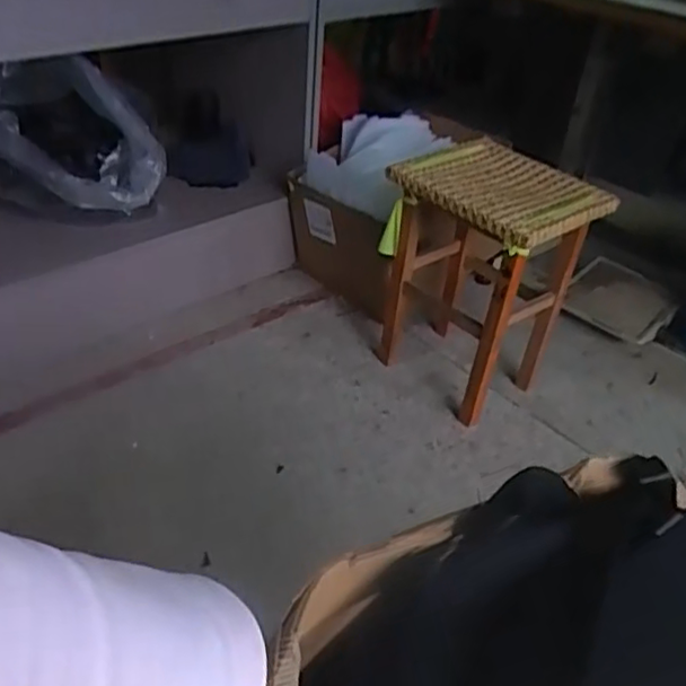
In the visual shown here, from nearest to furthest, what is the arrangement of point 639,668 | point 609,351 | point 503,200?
1. point 639,668
2. point 503,200
3. point 609,351

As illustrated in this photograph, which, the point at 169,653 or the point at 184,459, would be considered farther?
the point at 184,459

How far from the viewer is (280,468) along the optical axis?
4.623 ft

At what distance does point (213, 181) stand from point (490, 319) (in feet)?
3.048

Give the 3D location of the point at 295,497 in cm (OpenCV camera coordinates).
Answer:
(-9.1, 29.1, 136.1)

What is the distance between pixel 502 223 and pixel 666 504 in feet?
2.520

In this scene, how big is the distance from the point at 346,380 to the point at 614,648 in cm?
113.7

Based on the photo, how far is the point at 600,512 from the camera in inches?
22.06

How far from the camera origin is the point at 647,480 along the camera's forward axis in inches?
23.40

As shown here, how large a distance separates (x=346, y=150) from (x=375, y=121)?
14.1 cm

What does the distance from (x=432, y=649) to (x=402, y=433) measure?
998 millimetres

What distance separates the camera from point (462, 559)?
0.556m

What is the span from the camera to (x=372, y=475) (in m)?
1.429

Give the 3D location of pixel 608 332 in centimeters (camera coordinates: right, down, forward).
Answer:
(67.9, -2.7, 184.0)

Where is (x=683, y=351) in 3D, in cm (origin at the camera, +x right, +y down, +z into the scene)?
(83.9, 2.1, 177.7)

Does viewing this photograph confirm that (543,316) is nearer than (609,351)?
Yes

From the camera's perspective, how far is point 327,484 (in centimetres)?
139.8

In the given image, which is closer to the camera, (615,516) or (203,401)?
(615,516)

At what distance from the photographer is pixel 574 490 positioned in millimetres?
599

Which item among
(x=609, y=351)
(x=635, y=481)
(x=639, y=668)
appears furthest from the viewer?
(x=609, y=351)

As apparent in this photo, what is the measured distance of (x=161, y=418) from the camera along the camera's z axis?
4.735ft

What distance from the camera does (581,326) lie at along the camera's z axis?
1.866 meters

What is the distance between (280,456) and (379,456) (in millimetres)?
201
